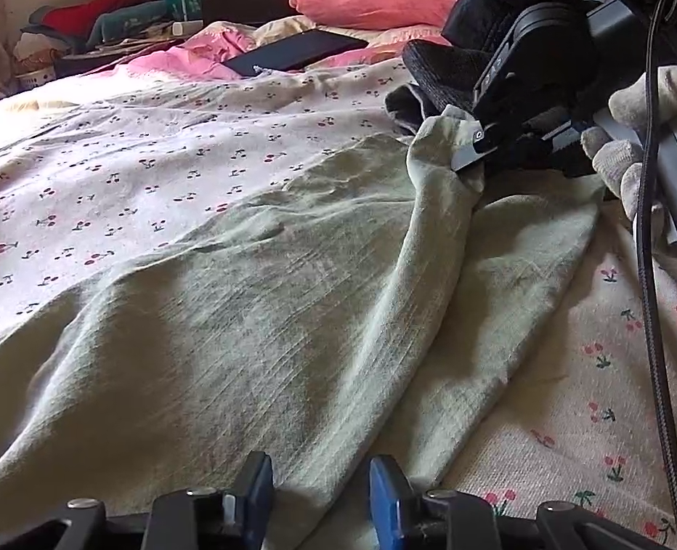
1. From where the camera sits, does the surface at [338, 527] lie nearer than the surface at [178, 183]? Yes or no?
yes
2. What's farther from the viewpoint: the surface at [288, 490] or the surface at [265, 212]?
the surface at [265, 212]
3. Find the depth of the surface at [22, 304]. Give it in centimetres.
25.1 centimeters
